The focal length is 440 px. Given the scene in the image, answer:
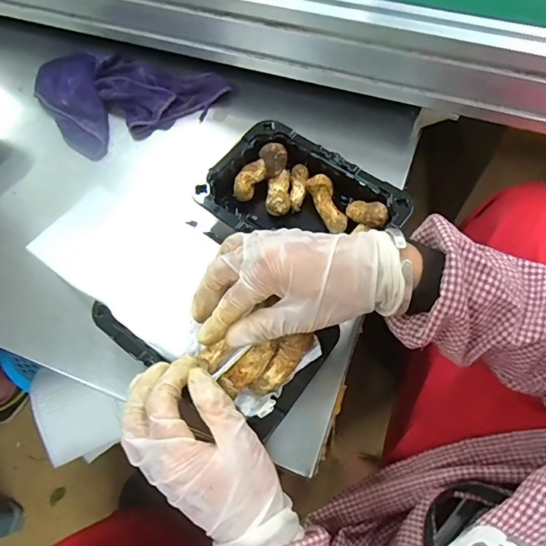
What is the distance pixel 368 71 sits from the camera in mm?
449

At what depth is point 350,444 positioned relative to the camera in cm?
84.5

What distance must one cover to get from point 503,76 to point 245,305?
32.3cm

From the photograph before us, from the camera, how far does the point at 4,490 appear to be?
78.1 cm

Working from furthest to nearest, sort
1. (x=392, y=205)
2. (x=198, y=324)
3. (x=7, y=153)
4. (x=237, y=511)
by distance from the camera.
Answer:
1. (x=7, y=153)
2. (x=392, y=205)
3. (x=198, y=324)
4. (x=237, y=511)

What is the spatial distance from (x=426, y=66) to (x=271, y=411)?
34.9 centimetres

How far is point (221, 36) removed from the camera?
0.470m

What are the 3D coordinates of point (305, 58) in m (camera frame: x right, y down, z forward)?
(0.034, -0.226, 0.460)

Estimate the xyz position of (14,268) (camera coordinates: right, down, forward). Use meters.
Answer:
(-0.253, -0.005, 0.429)

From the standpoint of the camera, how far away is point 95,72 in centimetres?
53.6

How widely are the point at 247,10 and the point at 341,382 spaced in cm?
37.0

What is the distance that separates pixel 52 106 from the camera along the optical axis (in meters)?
0.515

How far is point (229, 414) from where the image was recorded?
0.290m

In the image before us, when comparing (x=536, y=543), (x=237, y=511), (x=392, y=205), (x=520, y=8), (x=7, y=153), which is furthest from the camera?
(x=520, y=8)

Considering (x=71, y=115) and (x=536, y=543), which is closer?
(x=536, y=543)

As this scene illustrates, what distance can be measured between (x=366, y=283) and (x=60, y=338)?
0.935 feet

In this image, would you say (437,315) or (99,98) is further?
(99,98)

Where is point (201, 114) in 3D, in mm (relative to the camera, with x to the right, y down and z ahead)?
(-84, -186, 512)

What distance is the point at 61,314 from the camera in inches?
16.13

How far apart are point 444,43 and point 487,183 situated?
2.090ft

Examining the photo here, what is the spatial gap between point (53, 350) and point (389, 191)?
34.1 centimetres

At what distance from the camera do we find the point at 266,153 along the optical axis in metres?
0.433
